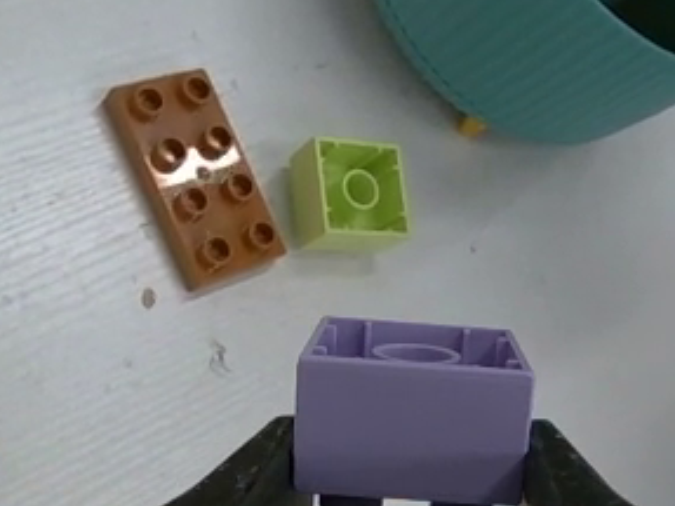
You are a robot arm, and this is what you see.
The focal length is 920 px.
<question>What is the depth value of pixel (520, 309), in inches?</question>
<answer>14</answer>
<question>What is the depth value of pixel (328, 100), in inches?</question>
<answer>13</answer>
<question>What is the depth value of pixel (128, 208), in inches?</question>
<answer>11</answer>
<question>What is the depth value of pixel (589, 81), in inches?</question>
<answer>12</answer>
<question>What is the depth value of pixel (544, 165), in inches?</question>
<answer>15</answer>
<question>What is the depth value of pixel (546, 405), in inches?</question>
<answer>13</answer>
